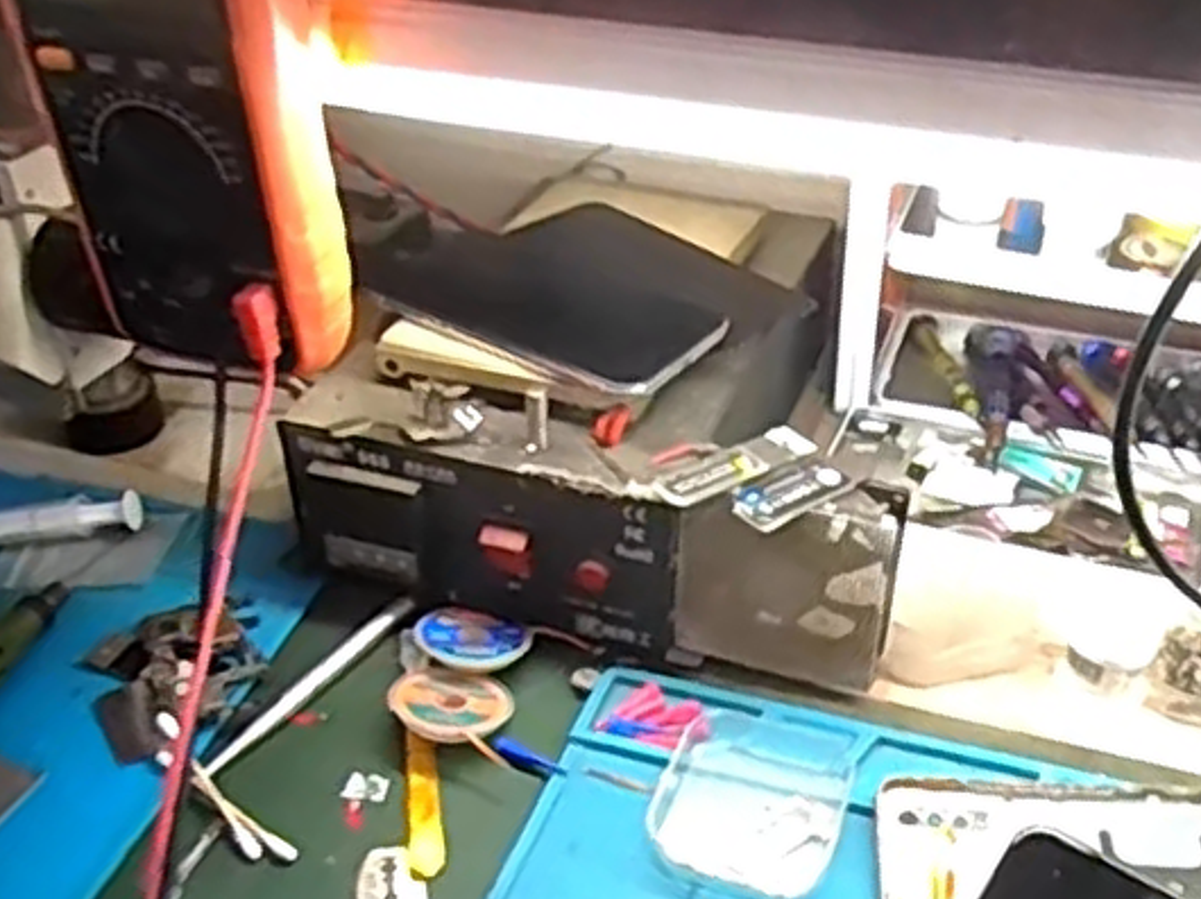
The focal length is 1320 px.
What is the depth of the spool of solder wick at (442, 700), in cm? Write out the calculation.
Edge pixels: (387, 695), (512, 716)
Actual size ≈ 4.8 cm
Size in the image = √((512 − 387)² + (716 − 695)²) = 127 px
Depth = focal length × actual size / size in the image = 1320 × 4.8 / 127 = 49.9 cm
